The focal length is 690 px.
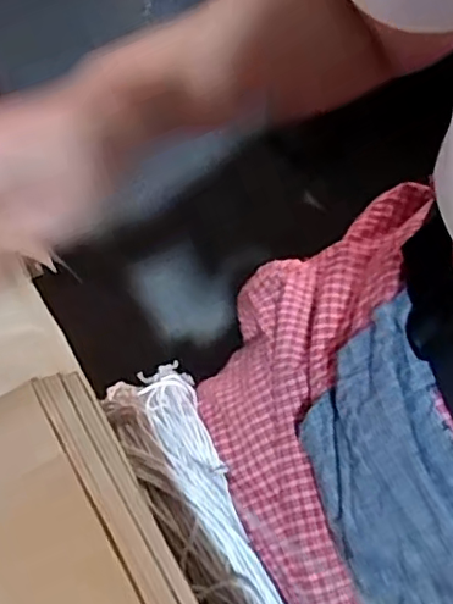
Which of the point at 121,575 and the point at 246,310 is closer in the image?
the point at 121,575

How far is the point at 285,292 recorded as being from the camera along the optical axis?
48.8 cm

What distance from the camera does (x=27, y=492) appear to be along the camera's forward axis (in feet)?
1.061

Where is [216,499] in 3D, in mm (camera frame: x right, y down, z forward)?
(-7, 119, 442)

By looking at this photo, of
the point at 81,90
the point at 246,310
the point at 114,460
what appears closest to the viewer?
the point at 81,90

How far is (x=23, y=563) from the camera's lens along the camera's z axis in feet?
1.012

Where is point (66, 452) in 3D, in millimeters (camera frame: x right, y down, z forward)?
(-76, 69, 333)

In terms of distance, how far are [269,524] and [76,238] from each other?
0.237m

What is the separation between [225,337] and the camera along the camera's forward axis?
116.6 cm

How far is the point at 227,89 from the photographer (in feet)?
1.116

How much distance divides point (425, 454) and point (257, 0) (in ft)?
0.788

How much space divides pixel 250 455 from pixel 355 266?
0.137m

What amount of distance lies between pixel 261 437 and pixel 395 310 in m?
0.141

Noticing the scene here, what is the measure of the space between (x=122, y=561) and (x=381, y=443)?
12.5cm

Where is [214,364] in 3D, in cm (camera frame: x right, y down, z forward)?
(-2.2, 9.8, 114.5)

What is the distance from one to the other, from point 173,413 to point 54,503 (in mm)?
166

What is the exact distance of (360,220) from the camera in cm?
46.6

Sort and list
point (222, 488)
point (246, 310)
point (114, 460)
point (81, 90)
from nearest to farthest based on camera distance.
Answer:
point (81, 90), point (114, 460), point (222, 488), point (246, 310)

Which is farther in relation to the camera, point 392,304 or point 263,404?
point 263,404

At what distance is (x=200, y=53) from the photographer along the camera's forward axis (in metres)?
0.335

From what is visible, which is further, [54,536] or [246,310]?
[246,310]

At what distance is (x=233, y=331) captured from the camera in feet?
3.877

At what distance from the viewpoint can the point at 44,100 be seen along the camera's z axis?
302mm
